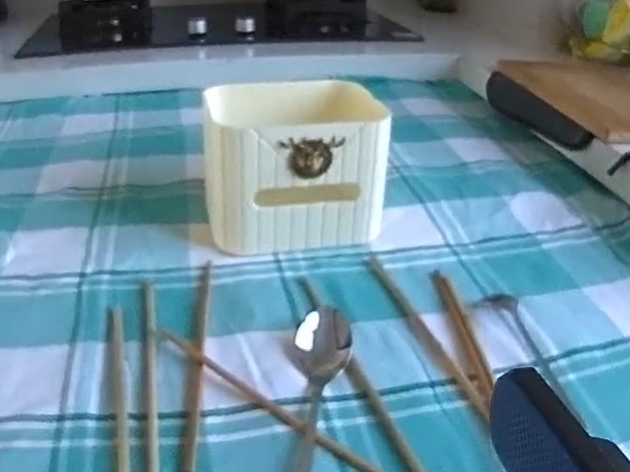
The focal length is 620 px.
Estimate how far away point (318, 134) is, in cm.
51.5
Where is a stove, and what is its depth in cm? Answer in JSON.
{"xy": [292, 14], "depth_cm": 118.0}
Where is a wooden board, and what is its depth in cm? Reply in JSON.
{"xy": [591, 95], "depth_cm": 75.6}
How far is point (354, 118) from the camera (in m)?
0.61
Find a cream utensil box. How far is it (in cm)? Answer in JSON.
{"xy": [297, 159], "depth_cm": 52.1}
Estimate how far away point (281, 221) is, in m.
0.55
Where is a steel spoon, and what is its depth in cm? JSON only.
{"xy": [324, 329], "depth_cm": 43.4}
